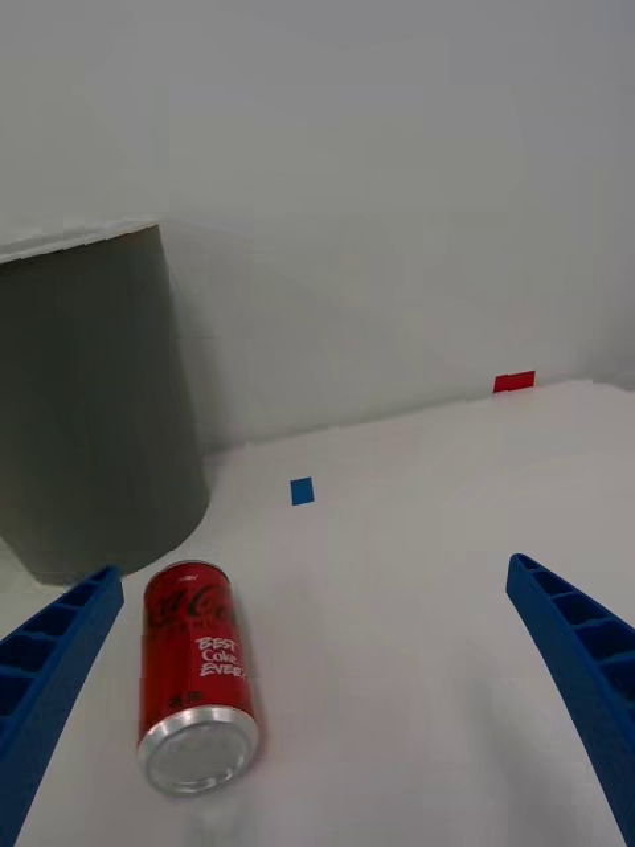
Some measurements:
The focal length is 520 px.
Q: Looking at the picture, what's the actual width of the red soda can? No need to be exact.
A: 5cm.
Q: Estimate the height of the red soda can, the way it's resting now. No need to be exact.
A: 5cm.
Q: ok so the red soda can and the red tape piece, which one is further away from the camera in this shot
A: The red tape piece.
